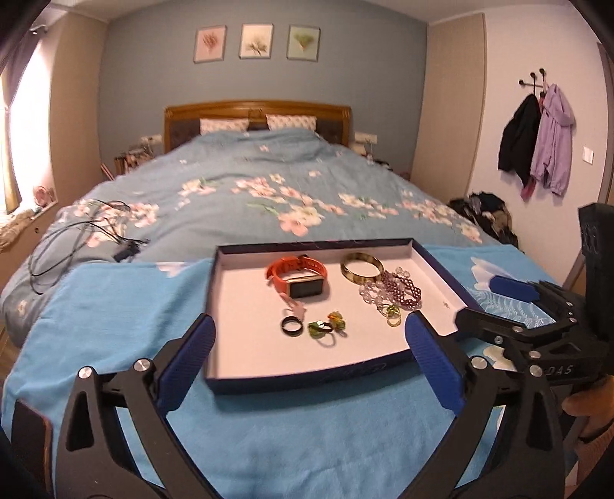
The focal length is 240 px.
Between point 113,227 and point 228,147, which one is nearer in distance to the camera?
point 113,227

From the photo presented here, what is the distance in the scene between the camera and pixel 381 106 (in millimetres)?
2064

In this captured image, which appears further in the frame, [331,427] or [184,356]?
[331,427]

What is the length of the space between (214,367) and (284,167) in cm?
112.9

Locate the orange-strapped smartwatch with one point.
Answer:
[297, 276]

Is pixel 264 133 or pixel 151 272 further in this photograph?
pixel 264 133

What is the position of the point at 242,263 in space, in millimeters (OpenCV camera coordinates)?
(-88, 21, 301)

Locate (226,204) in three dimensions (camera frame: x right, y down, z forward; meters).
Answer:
(-0.211, -0.110, 0.568)

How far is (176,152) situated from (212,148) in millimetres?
272

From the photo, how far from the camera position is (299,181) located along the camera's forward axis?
3.099ft

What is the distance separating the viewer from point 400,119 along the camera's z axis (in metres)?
2.167

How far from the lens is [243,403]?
152 millimetres

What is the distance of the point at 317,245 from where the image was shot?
1.060 ft

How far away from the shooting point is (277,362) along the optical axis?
0.191 meters

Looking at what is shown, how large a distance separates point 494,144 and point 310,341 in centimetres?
204.4

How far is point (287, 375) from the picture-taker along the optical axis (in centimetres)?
15.1

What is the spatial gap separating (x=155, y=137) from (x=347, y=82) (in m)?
1.986

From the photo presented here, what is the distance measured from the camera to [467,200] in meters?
1.471
